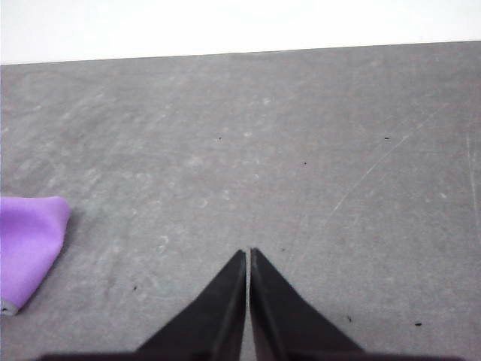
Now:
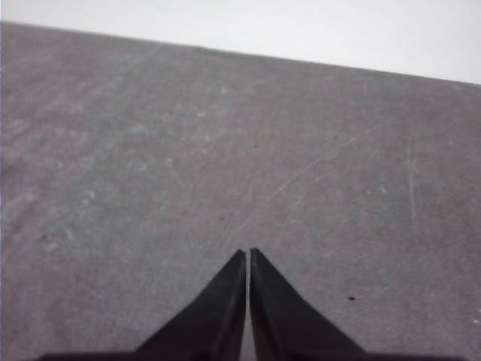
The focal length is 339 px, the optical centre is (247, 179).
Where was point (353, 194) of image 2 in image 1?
[411, 205]
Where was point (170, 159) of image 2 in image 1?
[227, 191]
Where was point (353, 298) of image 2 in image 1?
[420, 324]
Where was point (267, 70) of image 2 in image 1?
[306, 67]
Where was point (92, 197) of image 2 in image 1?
[167, 241]
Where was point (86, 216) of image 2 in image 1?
[165, 262]
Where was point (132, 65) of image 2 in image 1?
[176, 88]
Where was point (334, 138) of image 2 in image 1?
[385, 139]
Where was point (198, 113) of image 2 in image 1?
[245, 134]
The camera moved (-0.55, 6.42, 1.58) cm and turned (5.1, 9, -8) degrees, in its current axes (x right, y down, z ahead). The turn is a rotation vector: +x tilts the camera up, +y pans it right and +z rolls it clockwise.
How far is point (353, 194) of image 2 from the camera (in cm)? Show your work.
In image 1: (411, 205)
Lens distortion: small
With the camera's turn undone = (411, 205) rotated by (-5.1, -9, 8) degrees = (344, 251)
Disparity in y = 251 − 194 = 57 px
Pixels from centre = 251 − 179 = 72 px
Depth = (focal length × move down − pixels from centre × move ahead) / disparity = (339 × 6.42 − 72 × 1.58) / 57 = (2176.38 − 113.76) / 57 = 2062.62 / 57 = 36.2 cm
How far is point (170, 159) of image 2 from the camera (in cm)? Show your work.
In image 1: (227, 191)
Lens distortion: small
With the camera's turn undone = (227, 191) rotated by (-5.1, -9, 8) degrees = (169, 215)
Disparity in y = 215 − 159 = 56 px
Pixels from centre = 215 − 179 = 36 px
Depth = (focal length × move down − pixels from centre × move ahead) / disparity = (339 × 6.42 − 36 × 1.58) / 56 = (2176.38 − 56.88) / 56 = 2119.5 / 56 = 37.8 cm
